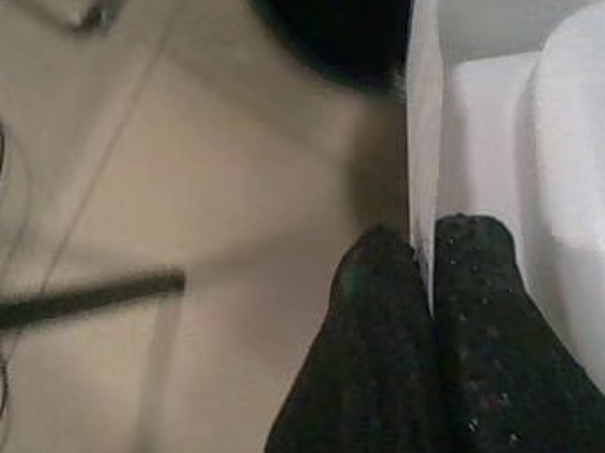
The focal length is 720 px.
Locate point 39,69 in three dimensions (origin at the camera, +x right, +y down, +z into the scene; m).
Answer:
(-0.326, -0.196, 0.919)

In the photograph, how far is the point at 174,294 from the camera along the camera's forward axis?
0.849 m

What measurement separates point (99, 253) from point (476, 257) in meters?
0.855

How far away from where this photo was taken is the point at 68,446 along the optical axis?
920mm

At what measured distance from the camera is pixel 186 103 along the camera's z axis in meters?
0.838

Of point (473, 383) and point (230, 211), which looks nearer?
point (473, 383)

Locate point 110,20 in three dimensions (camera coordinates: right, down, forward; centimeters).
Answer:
(-22.8, -24.7, 87.3)

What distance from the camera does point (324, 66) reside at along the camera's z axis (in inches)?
18.44

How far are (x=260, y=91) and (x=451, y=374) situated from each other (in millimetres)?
757

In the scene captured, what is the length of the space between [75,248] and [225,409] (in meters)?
0.274

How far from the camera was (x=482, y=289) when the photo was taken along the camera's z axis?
7.3cm

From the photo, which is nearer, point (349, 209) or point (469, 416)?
point (469, 416)

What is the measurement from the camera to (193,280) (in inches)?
33.12

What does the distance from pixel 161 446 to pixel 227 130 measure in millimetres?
379

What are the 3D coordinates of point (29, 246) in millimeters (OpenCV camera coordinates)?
(-342, 25, 936)

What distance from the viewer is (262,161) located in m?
0.804

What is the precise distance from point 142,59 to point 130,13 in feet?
0.190

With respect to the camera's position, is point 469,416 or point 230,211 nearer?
point 469,416

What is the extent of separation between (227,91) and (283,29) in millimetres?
353

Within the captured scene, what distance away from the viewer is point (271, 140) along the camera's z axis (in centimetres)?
79.9

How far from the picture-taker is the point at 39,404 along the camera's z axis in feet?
3.070
